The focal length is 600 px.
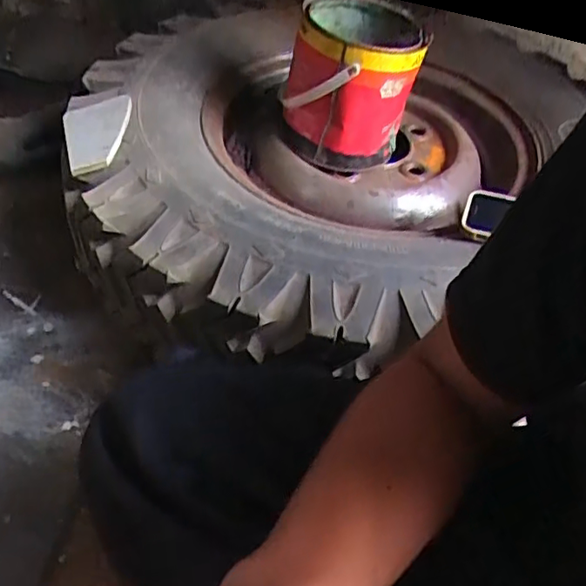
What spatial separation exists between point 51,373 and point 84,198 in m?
0.23

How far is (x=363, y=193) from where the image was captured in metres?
0.72

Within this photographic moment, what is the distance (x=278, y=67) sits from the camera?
84.7 cm

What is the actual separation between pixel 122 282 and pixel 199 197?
11.8 centimetres

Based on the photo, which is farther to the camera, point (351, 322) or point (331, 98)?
point (331, 98)

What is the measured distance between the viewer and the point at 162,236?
0.60 m

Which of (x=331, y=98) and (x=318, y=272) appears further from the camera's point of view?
(x=331, y=98)

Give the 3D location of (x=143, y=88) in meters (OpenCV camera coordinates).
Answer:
(-0.182, -0.249, 0.743)

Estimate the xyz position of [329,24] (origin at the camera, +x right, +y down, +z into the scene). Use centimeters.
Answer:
(4.5, -32.7, 74.2)

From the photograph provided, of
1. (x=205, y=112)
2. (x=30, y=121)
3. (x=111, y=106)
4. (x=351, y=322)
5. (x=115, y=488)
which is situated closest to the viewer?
(x=115, y=488)

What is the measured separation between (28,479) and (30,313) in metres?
0.23

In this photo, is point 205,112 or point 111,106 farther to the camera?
point 205,112

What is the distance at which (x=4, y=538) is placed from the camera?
23.55 inches

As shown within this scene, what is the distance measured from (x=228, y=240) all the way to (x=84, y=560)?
34.7 centimetres

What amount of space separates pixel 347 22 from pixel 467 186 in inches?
9.70

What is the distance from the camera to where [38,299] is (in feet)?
2.62

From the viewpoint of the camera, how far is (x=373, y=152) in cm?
73.6

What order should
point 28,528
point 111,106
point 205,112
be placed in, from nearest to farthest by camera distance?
point 28,528, point 111,106, point 205,112

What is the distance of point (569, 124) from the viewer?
2.545 ft

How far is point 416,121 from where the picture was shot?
83.2 centimetres

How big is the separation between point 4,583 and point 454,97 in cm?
80.4

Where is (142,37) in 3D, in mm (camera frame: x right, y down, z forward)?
(-196, -332, 796)

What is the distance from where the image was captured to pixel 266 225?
600 millimetres
